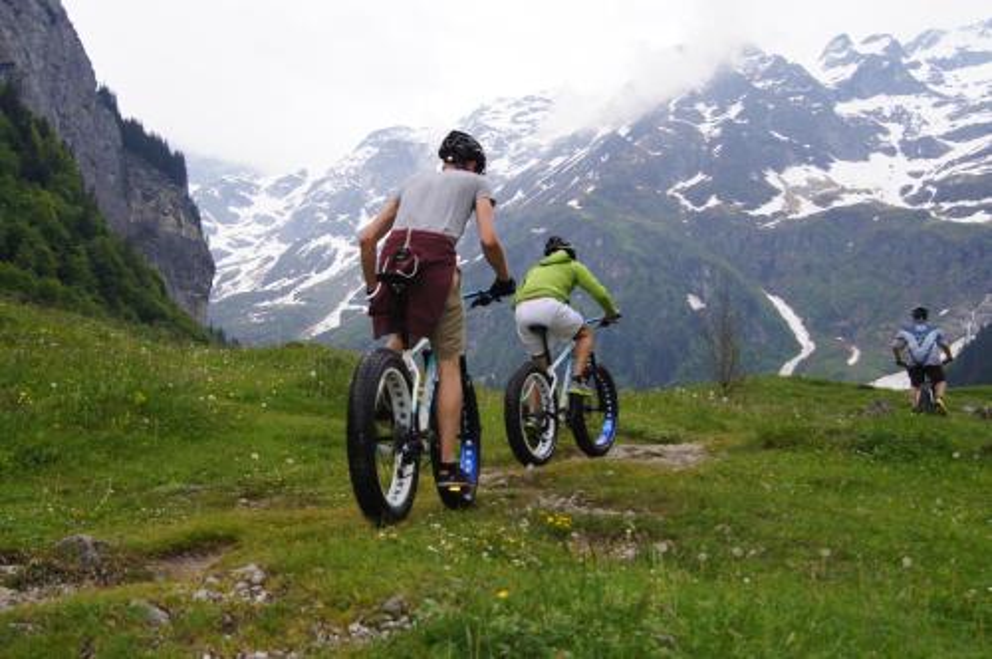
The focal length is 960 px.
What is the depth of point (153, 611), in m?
7.008
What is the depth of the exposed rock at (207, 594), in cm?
748.0
